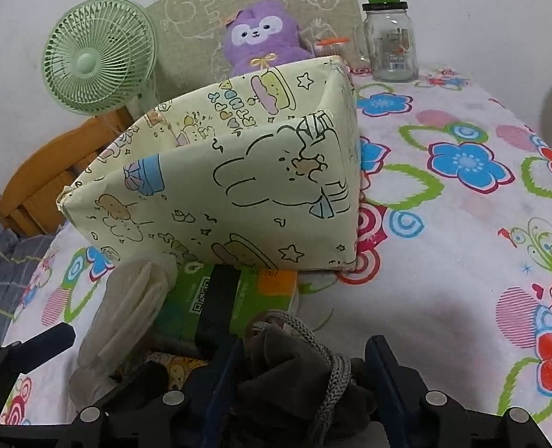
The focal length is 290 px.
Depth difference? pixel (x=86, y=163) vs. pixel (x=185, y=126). 430 millimeters.
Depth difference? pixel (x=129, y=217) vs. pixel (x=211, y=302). 23 millimeters.
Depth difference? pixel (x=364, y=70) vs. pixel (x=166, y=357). 364 millimeters.
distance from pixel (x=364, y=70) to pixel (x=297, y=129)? 499 millimeters.
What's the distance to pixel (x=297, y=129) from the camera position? 113 millimeters.
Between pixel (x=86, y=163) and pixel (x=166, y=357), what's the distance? 803 millimeters.
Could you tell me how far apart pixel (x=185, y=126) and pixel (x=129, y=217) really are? 148 millimeters.
